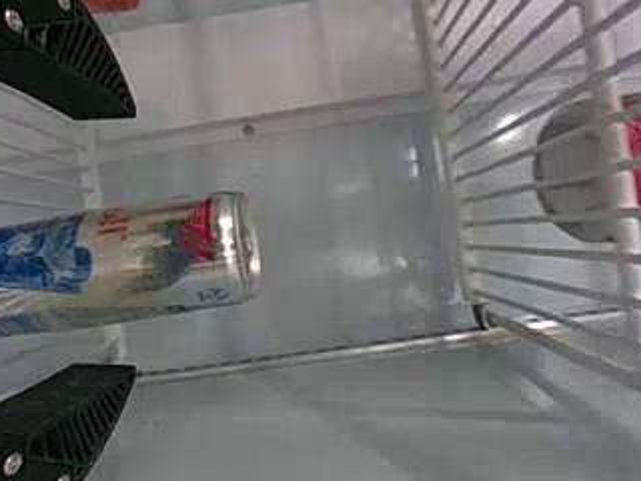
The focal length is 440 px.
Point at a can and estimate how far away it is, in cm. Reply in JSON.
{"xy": [107, 265], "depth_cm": 18.1}
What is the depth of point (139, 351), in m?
0.354
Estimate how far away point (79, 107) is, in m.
0.175
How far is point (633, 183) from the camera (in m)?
0.169
